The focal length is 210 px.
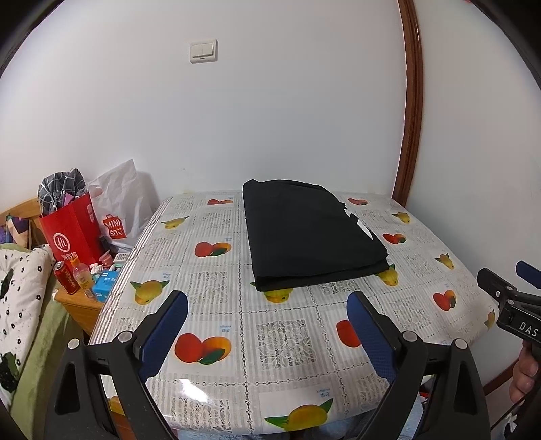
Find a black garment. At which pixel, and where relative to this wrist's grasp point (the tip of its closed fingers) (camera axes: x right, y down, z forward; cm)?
[309,234], offset (9.2, -3.4, 30.6)

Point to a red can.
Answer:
(66, 278)

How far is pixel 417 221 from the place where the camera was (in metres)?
0.60

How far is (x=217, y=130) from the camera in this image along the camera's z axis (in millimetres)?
603

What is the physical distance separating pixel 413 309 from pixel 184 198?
0.71 meters

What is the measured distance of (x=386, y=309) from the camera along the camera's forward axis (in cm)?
31.2

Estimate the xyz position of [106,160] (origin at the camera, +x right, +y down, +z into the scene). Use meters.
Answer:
(-0.611, -0.280, 0.583)

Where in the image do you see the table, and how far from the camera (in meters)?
[284,338], 0.274 meters

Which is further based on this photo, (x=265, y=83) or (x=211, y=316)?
(x=265, y=83)

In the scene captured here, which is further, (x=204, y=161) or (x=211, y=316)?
(x=204, y=161)

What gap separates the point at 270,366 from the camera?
0.777 ft

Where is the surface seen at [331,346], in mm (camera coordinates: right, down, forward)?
(94, 163, 260)

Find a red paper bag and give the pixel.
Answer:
(73, 234)

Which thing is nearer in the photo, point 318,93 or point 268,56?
point 268,56

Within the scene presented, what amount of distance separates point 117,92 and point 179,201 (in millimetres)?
487

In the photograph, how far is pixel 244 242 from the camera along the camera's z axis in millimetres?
470

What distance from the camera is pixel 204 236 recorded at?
48.5 centimetres

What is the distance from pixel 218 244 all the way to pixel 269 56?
23.25 inches

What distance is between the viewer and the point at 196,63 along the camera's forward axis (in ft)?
1.52

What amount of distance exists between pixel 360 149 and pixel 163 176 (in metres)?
0.73

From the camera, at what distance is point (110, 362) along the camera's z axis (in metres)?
0.05
